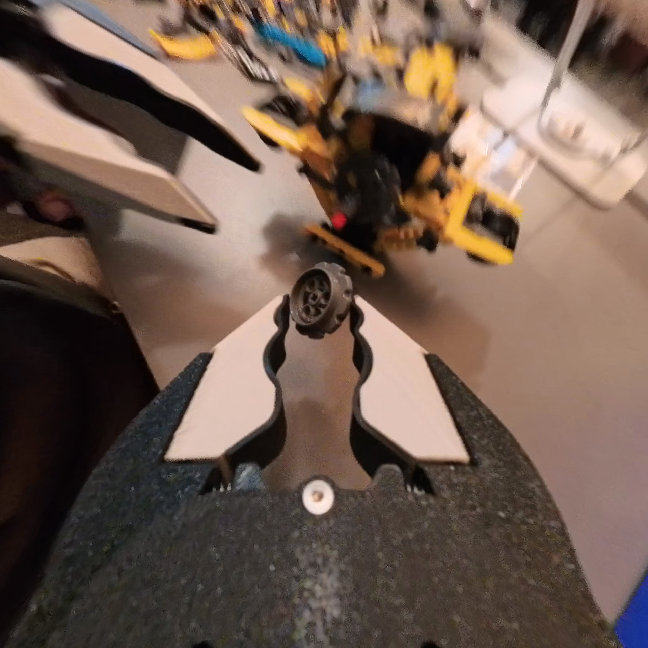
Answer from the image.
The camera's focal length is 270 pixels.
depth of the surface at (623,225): 34 cm.
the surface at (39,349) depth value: 19 cm.
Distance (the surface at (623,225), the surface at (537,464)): 34 cm.
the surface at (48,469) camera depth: 17 cm.
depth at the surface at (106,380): 22 cm.
